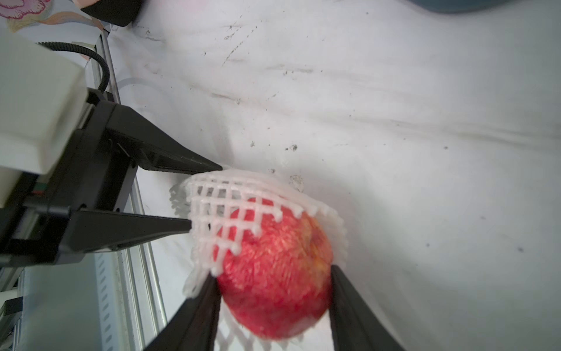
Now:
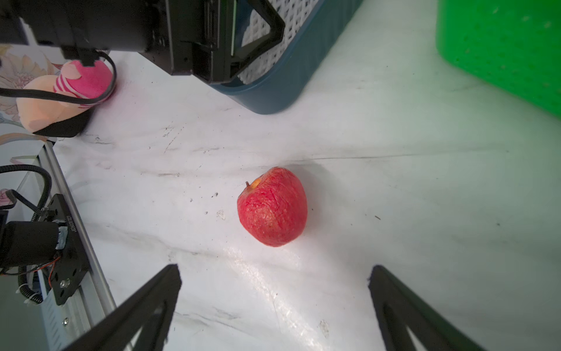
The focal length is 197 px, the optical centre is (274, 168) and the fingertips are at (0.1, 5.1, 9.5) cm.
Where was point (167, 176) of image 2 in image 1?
[223, 100]
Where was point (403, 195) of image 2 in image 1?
out of view
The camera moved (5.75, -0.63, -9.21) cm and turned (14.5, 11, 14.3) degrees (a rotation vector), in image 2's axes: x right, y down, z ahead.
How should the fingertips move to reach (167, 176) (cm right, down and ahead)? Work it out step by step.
Match in image 1: (223, 100)
Lens distortion: small
Without the rotation = (223, 100) rotated by (-14.5, -11, -14.3) degrees = (174, 169)
Disparity in x = 174 - 167 = 7 px, too small to triangulate
Depth by eye ~ 28.0 cm
Right of the camera = (x - centre x) * depth / focal length = (167 - 274) * 28.0 / 197 = -15.2 cm
Down from the camera = (y - centre y) * depth / focal length = (176 - 168) * 28.0 / 197 = 1.1 cm
From the fingertips = (right, down, depth) - fingertips = (-15.2, 1.1, 28.0) - (0.1, 5.1, 9.5) = (-15.3, -4.0, 18.5) cm
Is that point where the fingertips would close? no
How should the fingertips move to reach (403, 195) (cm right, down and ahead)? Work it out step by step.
Match in image 1: out of view, so can't triangulate
Depth by eye ~ 15.9 cm
Right of the camera ~ 10.5 cm
Down from the camera ~ 2.0 cm
From the fingertips = (right, down, depth) - fingertips = (10.5, 2.0, 15.9) - (0.1, 5.1, 9.5) = (10.4, -3.1, 6.4) cm
Is that point where the fingertips would close? no
